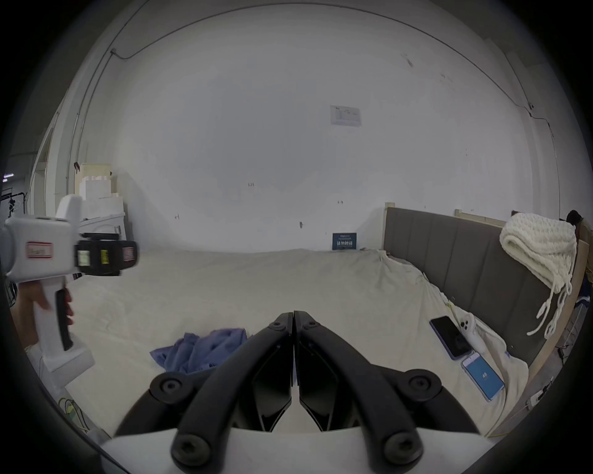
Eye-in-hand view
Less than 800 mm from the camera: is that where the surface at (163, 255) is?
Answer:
No
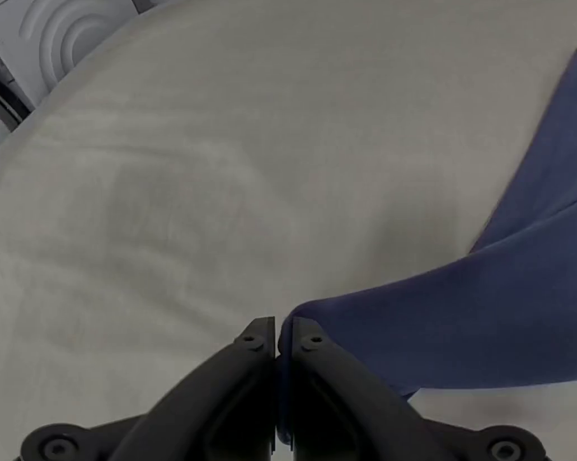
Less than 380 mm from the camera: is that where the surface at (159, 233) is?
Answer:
Yes
